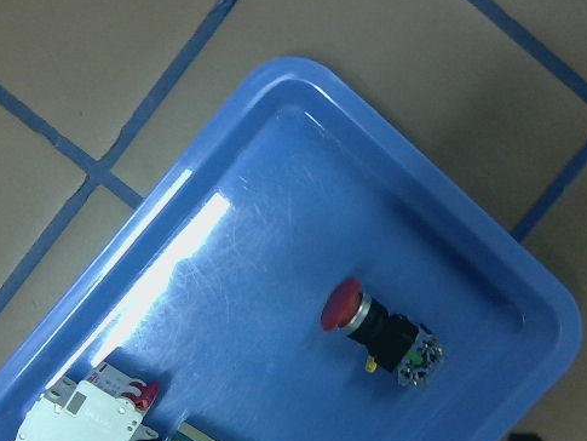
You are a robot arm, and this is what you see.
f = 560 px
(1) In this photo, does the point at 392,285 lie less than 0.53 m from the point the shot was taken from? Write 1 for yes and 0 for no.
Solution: 1
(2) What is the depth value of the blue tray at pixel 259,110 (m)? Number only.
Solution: 0.347
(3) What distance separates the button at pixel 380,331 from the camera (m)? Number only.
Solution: 0.344
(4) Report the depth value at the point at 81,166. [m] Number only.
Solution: 0.365
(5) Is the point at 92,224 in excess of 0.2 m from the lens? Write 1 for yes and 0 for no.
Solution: 1
